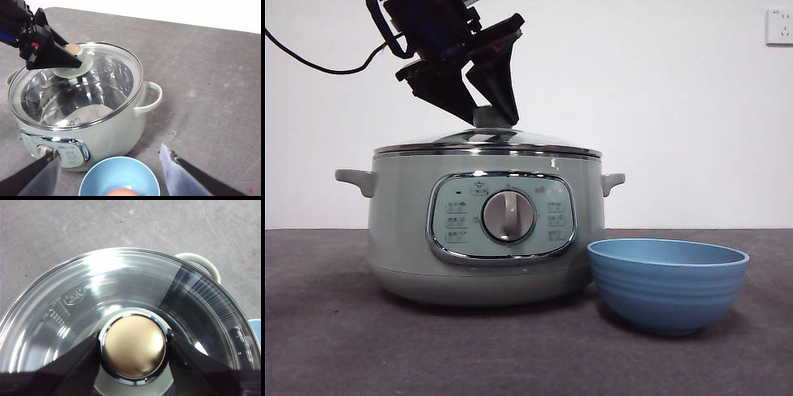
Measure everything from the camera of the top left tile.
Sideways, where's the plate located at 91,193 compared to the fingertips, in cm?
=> left 3.2
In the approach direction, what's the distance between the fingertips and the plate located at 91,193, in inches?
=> 6.8
